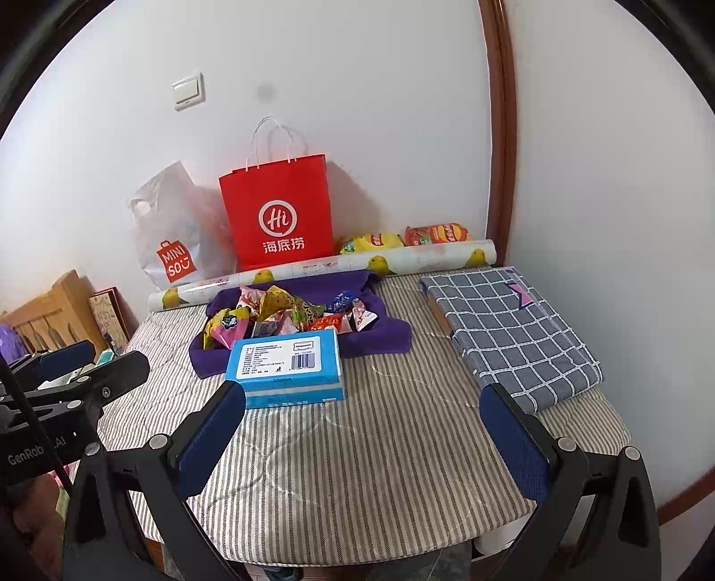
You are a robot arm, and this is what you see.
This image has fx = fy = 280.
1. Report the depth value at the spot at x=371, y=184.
approx. 660 mm
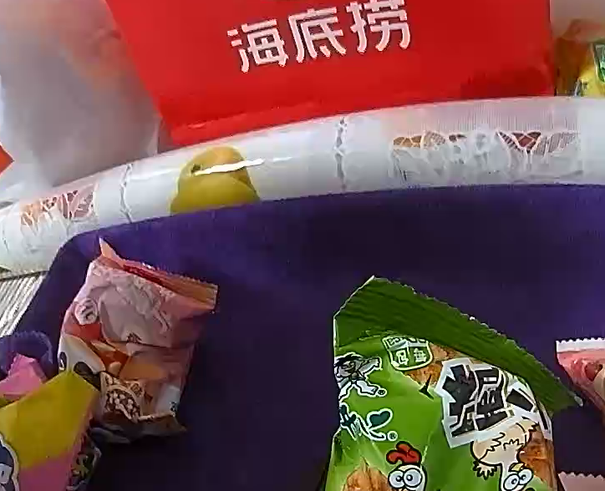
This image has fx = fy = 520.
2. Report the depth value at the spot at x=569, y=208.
approx. 182 mm
